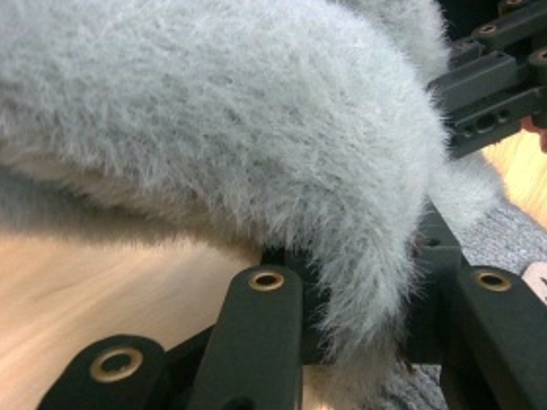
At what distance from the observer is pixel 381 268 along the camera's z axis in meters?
0.07

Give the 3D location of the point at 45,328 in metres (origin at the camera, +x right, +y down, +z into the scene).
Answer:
(-0.109, 0.060, 0.216)

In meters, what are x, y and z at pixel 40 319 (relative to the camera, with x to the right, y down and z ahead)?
(-0.113, 0.056, 0.218)

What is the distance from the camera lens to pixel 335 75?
0.07m

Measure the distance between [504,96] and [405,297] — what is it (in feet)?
0.23

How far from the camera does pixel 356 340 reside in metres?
0.08

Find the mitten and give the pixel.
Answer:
(172,92)

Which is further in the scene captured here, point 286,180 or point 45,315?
point 45,315

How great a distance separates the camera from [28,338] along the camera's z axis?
21.2cm

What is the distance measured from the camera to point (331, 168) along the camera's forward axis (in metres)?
0.07

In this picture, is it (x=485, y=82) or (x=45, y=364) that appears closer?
(x=485, y=82)

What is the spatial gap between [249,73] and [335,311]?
1.76 inches

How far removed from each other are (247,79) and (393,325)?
51mm

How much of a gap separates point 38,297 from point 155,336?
6.1 cm

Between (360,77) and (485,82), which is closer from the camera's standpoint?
(360,77)

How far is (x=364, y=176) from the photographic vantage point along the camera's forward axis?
73 millimetres

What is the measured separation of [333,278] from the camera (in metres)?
0.08

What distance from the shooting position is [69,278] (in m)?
0.23
